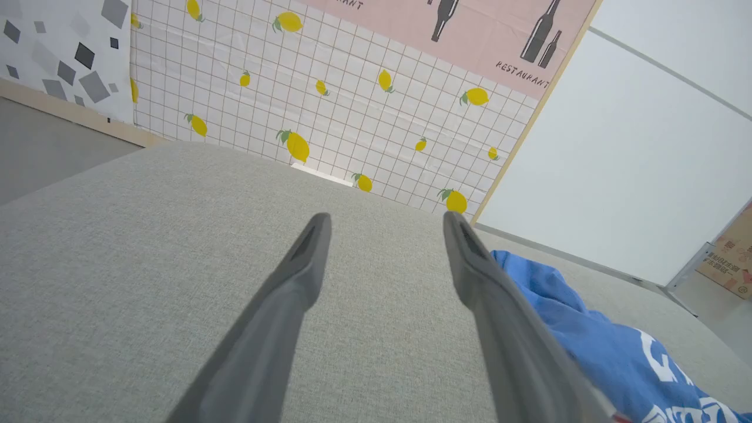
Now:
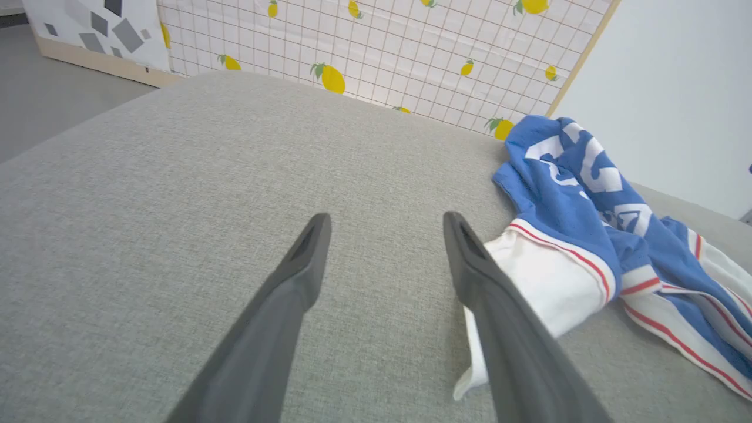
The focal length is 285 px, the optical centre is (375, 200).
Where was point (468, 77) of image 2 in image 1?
[422, 152]
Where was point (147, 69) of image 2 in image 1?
[108, 120]
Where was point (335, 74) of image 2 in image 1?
[300, 140]
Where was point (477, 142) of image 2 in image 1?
[421, 223]
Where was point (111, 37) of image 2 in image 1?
[77, 86]
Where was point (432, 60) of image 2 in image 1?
[390, 136]
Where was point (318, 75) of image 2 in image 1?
[284, 140]
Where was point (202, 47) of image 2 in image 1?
[171, 106]
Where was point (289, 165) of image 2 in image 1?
[237, 252]
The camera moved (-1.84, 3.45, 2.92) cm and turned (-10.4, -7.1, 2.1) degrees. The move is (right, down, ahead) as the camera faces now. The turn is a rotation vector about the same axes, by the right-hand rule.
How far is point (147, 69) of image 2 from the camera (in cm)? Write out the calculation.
Match in image 1: (108, 120)
Lens distortion: too large to triangulate
Depth: about 97.2 cm
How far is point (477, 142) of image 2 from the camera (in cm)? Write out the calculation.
Match in image 1: (421, 223)
Lens distortion: small
With the camera's turn undone = (421, 223) rotated by (10.4, 7.1, -2.1) degrees = (458, 169)
Parallax in y = 169 - 142 = 27 px
Pixels from centre = 169 - 200 = -31 px
Depth = (focal length * move down - pixels from centre * move ahead) / parallax = (285 * 3.45 - (-31) * 2.92) / 27 = (983.25 - (-90.52)) / 27 = 1073.77 / 27 = 39.8 cm
